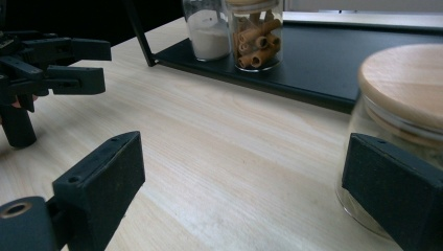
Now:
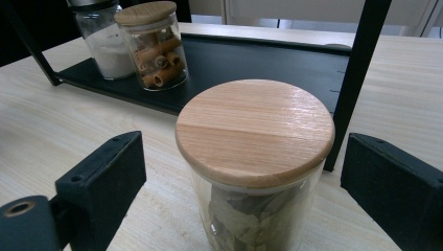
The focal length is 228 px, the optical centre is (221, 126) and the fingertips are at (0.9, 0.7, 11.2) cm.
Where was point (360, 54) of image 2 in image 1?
out of view
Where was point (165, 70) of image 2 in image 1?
[264, 51]
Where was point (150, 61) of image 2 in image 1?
[252, 41]
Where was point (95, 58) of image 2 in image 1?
[193, 39]
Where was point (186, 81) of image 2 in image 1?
[281, 62]
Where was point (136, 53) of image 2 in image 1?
[239, 33]
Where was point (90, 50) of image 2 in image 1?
[189, 31]
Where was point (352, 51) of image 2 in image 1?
out of view
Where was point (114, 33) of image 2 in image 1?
[208, 17]
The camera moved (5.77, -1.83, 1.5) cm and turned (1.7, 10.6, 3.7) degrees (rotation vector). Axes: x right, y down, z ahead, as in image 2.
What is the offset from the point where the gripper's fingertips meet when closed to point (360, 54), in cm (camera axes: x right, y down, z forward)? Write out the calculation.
Match in image 1: out of view, so can't triangulate
Depth by eye ≈ 12.3 cm
Right of the camera = (x - centre x) · depth / focal length = (360 - 221) · 12.3 / 228 = 7.5 cm
Down from the camera = (y - centre y) · depth / focal length = (54 - 126) · 12.3 / 228 = -3.9 cm
Offset = (right, down, depth) - fingertips = (7.5, -3.9, 12.3) - (0.9, 0.7, 11.2) = (6.6, -4.6, 1.1) cm
If I closed now, would that point be between the fingertips? no
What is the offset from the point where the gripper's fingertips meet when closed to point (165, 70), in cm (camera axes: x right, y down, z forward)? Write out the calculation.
Match in image 1: (264, 51)
Lens distortion: small
Without the rotation = (264, 51) rotated by (-1.7, -10.6, -3.7) degrees = (217, 58)
Parallax in x = 217 - 165 = 52 px
Pixels from centre = 217 - 221 = -4 px
Depth = (focal length · move right - pixels from centre · move ahead) / parallax = (228 · 5.77 - (-4) · 1.5) / 52 = (1315.56 - (-6)) / 52 = 1321.56 / 52 = 25.4 cm
Right of the camera = (x - centre x) · depth / focal length = (165 - 221) · 25.4 / 228 = -6.2 cm
Down from the camera = (y - centre y) · depth / focal length = (70 - 126) · 25.4 / 228 = -6.2 cm
Offset = (right, down, depth) - fingertips = (-6.2, -6.2, 25.4) - (0.9, 0.7, 11.2) = (-7.1, -6.9, 14.2) cm
If I closed now, would that point be between the fingertips? no
